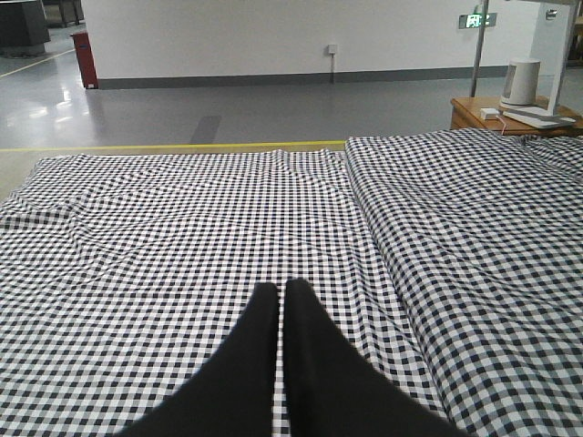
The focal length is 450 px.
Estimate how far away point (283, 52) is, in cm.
458.2
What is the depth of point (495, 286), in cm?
70.9
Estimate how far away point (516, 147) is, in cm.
122.4
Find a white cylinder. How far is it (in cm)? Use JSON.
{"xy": [521, 77], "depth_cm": 178.8}
